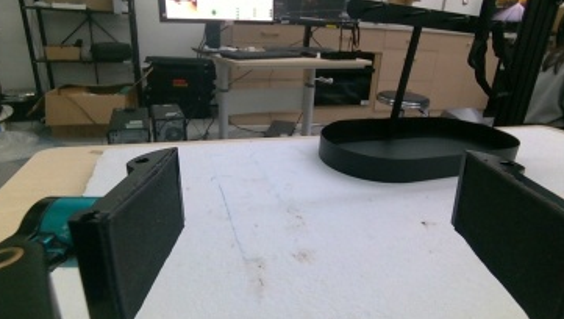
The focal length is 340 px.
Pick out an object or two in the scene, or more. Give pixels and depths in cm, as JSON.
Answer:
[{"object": "black oval tray", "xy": [419, 149], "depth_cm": 50.1}]

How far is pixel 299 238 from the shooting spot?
280 millimetres

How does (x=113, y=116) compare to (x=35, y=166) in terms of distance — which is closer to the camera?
(x=35, y=166)

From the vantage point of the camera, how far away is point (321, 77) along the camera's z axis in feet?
9.419

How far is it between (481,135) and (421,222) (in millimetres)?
304

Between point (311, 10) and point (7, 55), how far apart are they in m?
2.437

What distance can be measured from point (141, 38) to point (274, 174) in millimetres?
2959

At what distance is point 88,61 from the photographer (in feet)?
8.675

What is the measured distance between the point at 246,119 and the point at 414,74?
5.240ft

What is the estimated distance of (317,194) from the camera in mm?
353

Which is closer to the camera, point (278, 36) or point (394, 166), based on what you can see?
point (394, 166)

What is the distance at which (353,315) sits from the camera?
0.209 metres

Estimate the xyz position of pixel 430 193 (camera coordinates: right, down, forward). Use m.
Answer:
(0.162, 0.036, 0.368)

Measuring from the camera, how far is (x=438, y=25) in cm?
46.3

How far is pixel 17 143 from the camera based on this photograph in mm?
2159

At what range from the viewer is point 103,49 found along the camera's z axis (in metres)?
2.644

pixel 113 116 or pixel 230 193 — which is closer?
pixel 230 193

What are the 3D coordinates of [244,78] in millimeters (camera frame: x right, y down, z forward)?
(-297, -639, 2677)
